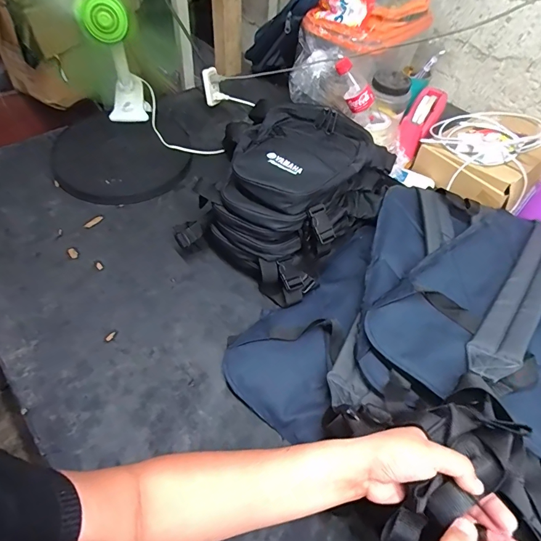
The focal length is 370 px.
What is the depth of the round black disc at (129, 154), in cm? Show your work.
Edges: (52, 146), (187, 173)
Actual span ≈ 29.3 cm
Span in pixels = √((187 - 52)² + (173 - 146)²) = 138 px
Depth = focal length × actual span / span in pixels = 370 × 29.3 / 138 = 78.6 cm
